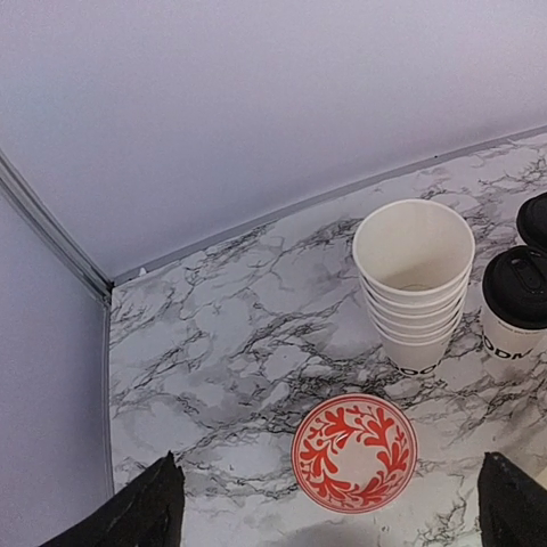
Work out how far the gripper fingertips are from the round black lid seen at (528, 291).
A) 28.6 centimetres
B) 49.3 centimetres
A
What's the left-right separation from the fingertips to the red patterned bowl seen at (356, 443)?
A) 2.9 centimetres right
B) 2.9 centimetres left
A
Determine if the end effector, advanced 10 centimetres along its pointing direction, would still be short of the red patterned bowl seen at (356, 443).
A) No
B) Yes
B
